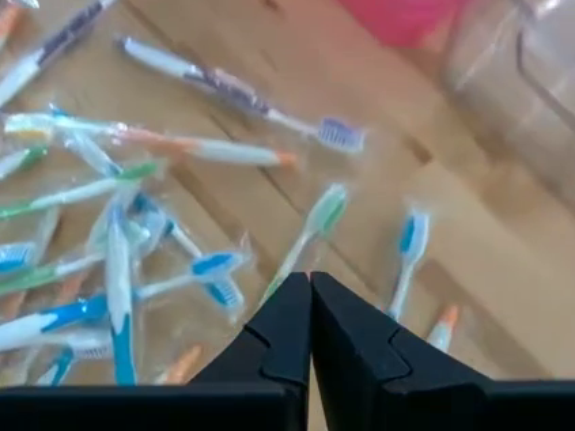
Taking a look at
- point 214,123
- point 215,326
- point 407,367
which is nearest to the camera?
point 407,367

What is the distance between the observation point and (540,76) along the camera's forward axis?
0.29 metres

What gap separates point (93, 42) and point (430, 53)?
0.753 feet

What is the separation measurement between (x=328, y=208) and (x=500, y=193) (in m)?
0.11

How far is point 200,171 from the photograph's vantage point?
11.33 inches

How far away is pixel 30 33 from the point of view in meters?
0.31

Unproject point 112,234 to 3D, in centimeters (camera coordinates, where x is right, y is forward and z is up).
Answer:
(-10.0, 25.0, -1.1)

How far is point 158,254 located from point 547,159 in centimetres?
25.0

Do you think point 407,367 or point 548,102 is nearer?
point 407,367

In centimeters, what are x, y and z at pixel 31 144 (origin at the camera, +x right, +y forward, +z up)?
(-17.2, 29.1, 4.8)

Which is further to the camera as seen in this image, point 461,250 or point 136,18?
point 136,18

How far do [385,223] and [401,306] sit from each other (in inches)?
2.03

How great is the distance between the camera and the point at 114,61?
301mm

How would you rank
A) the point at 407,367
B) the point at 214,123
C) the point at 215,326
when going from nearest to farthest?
the point at 407,367, the point at 215,326, the point at 214,123

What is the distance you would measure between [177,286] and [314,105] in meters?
0.15

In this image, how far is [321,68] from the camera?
29.5cm

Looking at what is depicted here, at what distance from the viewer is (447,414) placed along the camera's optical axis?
0.04 metres

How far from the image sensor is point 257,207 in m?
0.28

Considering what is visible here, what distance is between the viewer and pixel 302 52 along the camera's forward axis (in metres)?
0.30

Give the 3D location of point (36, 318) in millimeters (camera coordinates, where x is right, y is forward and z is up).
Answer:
(-151, 259, -62)

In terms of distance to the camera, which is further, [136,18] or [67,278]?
[136,18]

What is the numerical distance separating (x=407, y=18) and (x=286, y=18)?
0.261ft

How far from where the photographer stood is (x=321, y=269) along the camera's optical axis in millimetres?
276
